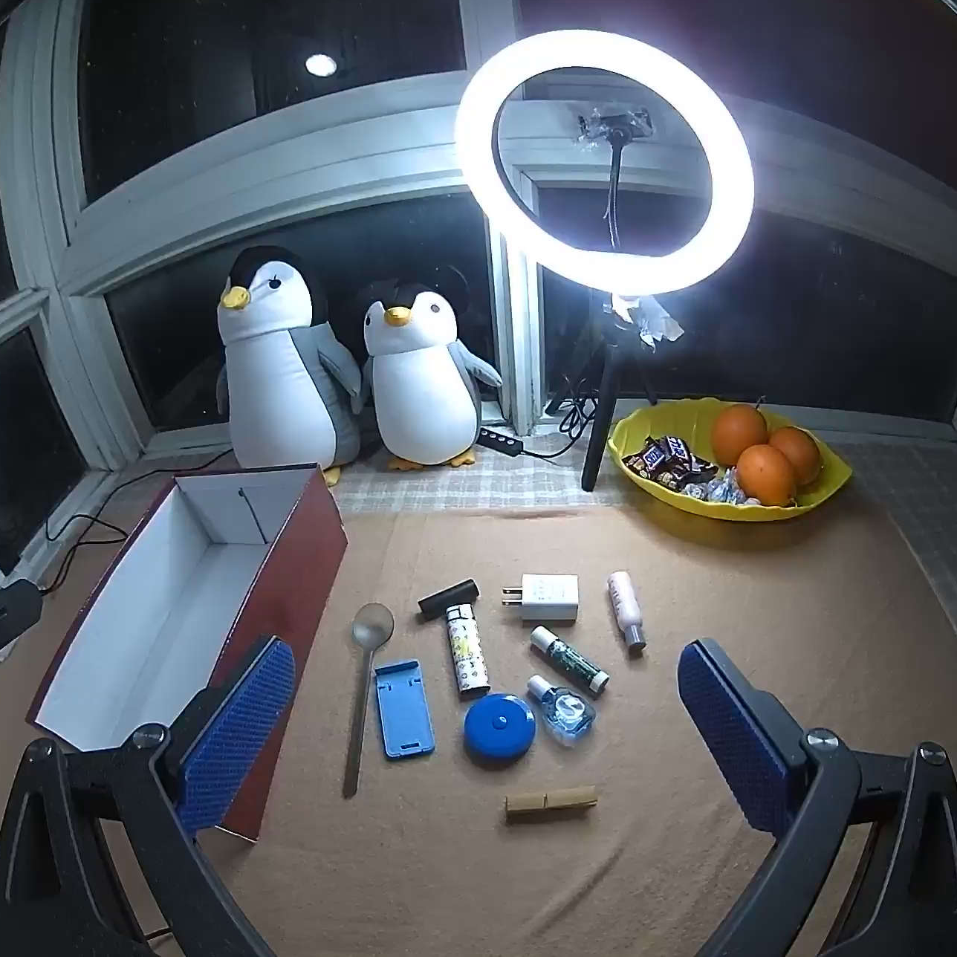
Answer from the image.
Suppose the image were accidentally flipped top-to-bottom. On which side of centre would the yellow bowl at x=686, y=418 then be, left or right? Answer: right
Suppose the lens faces north horizontally: is the yellow bowl at x=686, y=418 more to the west or east of the image centre? Answer: east
Which side edge of the image is the box at x=236, y=556 close to, left or right? Answer: left
